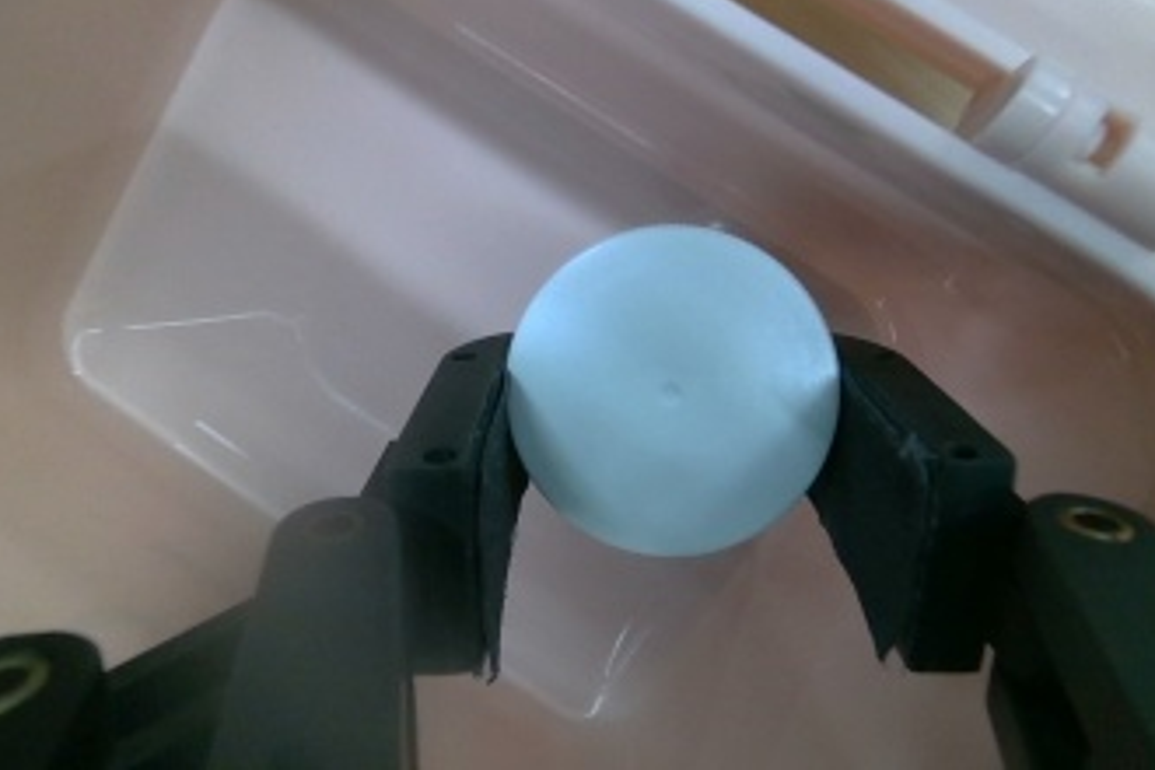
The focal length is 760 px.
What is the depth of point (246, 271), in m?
0.215
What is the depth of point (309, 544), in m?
0.066
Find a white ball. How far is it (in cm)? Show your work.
Pixel: (673, 351)
Endpoints: (525, 465), (819, 318)
Apparent size = sqrt((819 - 525)^2 + (465 - 318)^2) = 329 px
Actual size: about 3.9 cm
Distance from the camera = focal length * actual size / apparent size = 760 * 3.9 / 329 = 9.0 cm
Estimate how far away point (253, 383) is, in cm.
21.9
